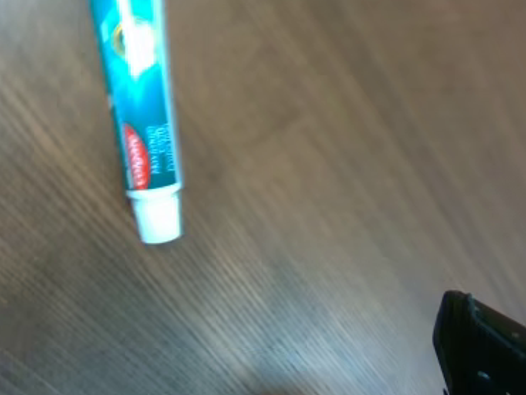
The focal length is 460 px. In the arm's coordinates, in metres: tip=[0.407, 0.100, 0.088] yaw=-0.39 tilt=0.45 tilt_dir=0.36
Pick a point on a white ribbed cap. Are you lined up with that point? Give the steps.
White ribbed cap: pixel (157, 210)
Where the gripper would land: (138, 207)
Error right in the image ≈ 0.006 m
Error up in the image ≈ -0.002 m
Image right, in the arm's axes = (cos(yaw), sin(yaw)) = (cos(-0.39), sin(-0.39)) = (0.925, -0.380)
Image up, in the arm's axes = (-sin(yaw), cos(yaw)) = (0.380, 0.925)
Move = error right * image right + error up * image up = 0.006 * (0.925, -0.380) + (-0.002) * (0.380, 0.925) = (0.005, -0.004) m
Target = tip + move = (0.407, 0.100) + (0.005, -0.004) = (0.412, 0.096) m
Distance to move = sqrt(0.005^2 + (-0.004)^2) = 0.006 m
Lined up (within 0.02 m)? 0.006 < 0.02, so yes
